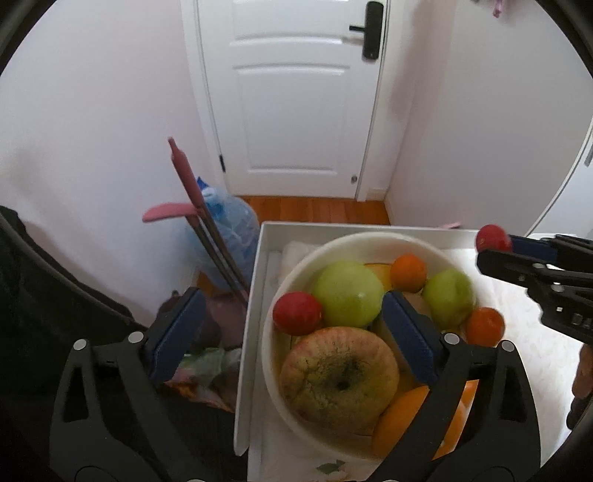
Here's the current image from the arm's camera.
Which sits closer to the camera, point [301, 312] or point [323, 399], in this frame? Point [323, 399] is closest.
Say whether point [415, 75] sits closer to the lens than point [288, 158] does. Yes
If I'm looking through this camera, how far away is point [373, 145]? 104.3 cm or so.
